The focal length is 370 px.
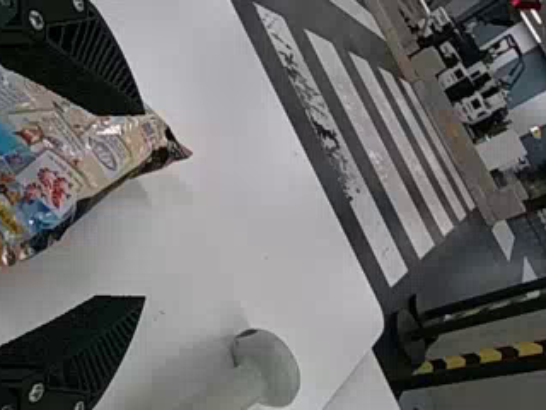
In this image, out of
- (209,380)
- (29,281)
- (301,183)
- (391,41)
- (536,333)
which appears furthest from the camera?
(391,41)

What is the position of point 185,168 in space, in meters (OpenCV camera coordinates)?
(-0.101, -0.042, 0.427)

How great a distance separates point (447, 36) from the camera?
311.17 inches

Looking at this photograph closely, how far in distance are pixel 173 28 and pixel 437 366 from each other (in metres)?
2.285

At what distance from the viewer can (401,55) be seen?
607.0 cm

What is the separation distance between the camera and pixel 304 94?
2697 millimetres

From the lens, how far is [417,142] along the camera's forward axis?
4.636 m

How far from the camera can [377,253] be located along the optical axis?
2468 millimetres

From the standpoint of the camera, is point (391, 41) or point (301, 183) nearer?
point (301, 183)

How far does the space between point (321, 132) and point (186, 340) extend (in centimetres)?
242.2

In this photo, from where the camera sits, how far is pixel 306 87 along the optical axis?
2.767m

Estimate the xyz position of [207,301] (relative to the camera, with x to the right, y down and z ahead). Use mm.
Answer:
(-65, 96, 369)

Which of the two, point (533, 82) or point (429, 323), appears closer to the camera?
point (429, 323)

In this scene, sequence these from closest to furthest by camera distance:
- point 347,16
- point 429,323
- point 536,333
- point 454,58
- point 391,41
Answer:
point 536,333
point 429,323
point 347,16
point 391,41
point 454,58

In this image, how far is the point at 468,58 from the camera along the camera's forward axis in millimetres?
8696

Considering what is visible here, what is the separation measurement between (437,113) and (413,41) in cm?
129.8

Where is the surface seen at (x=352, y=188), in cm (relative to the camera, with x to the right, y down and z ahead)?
(55.8, -11.4, 260.7)

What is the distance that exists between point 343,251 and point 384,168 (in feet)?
9.390

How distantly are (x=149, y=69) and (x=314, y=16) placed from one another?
12.366 feet

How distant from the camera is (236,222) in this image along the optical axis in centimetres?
44.9

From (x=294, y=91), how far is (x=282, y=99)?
0.807 ft

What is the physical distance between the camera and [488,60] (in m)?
9.162

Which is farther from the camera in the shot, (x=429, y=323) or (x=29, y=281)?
(x=429, y=323)
